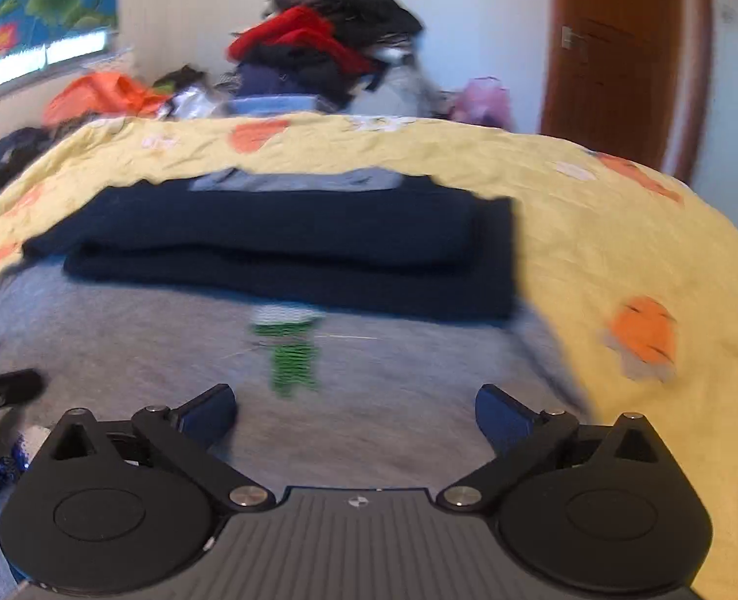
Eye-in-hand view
Q1. Estimate, in the real 3D scene, the distance from the point at [172, 193] to the point at [213, 285].
A1. 0.178 m

Q2. I need to know if the point at [172, 193] is closer than 0.2 m to the camera.
A2. no

Q3. farther from camera: the point at [87, 66] or the point at [249, 353]?
A3. the point at [87, 66]

Q4. Work out how much farther the point at [200, 197] lies from the camera than the point at [213, 285] does.
A4. 0.078 m

Q5. Tell which is farther away: the point at [535, 28] or the point at [199, 74].
A5. the point at [199, 74]

Q6. Could you tell me how far apart the point at [249, 353] and the point at [199, 74] really are?
A6. 2.787 m

Q7. Compute the norm of the vector from the point at [87, 66] to the point at [200, 197].
A7. 2.192 m

